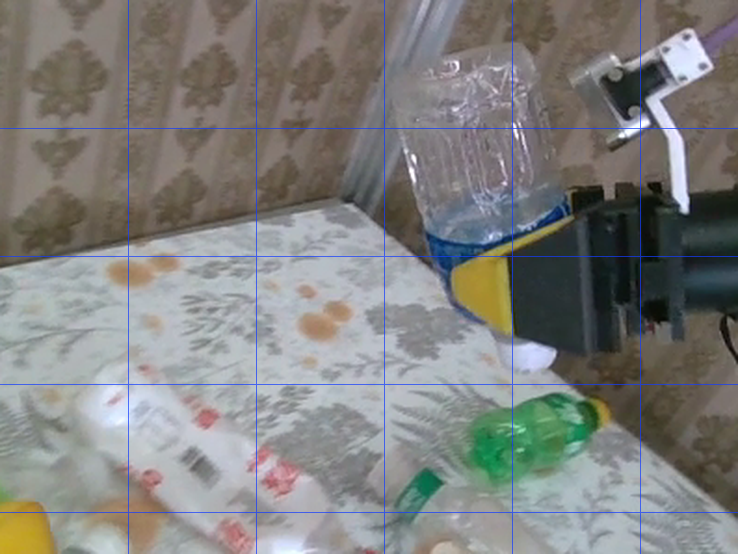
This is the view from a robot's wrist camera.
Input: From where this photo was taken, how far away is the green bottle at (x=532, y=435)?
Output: around 0.608 m
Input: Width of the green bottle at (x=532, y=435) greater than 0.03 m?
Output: yes
